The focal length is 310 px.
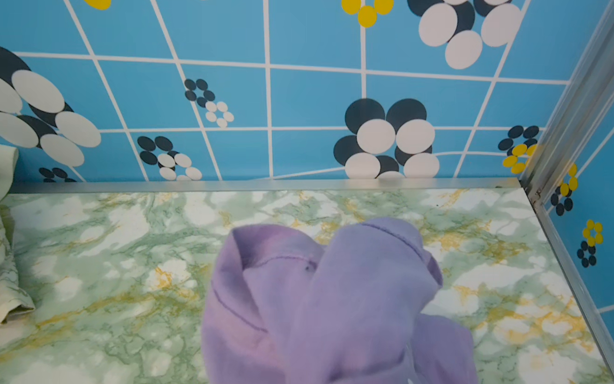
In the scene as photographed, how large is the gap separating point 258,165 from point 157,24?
203mm

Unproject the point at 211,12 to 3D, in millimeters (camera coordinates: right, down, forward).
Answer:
(-99, -181, 364)

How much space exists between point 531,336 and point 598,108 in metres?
0.26

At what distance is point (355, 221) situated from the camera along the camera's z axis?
1.360ft

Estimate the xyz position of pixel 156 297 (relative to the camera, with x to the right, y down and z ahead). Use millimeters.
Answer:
(-169, 115, 379)

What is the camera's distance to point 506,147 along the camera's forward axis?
1.400 ft

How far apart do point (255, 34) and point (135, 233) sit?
287 mm

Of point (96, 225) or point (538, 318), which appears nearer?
point (538, 318)

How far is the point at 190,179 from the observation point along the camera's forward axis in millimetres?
535

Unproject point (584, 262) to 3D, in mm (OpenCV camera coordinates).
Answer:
(364, 86, 362)

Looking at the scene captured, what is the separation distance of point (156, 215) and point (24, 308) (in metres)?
0.16

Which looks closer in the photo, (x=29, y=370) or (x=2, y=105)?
(x=29, y=370)

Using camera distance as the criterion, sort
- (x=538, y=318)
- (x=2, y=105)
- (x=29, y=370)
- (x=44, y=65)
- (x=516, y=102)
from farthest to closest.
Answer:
(x=2, y=105)
(x=44, y=65)
(x=516, y=102)
(x=29, y=370)
(x=538, y=318)

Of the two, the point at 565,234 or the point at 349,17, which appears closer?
the point at 349,17

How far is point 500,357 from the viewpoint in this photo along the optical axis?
0.927 feet

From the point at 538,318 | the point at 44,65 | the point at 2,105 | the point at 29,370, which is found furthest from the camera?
the point at 2,105

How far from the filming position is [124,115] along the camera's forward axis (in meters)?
0.47

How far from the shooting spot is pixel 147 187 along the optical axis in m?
0.53

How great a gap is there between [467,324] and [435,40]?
0.30m

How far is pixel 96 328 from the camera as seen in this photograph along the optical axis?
36.4 centimetres

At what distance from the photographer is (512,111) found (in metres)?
0.39

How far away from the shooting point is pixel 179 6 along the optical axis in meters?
0.36

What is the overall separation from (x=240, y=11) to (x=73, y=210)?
355mm
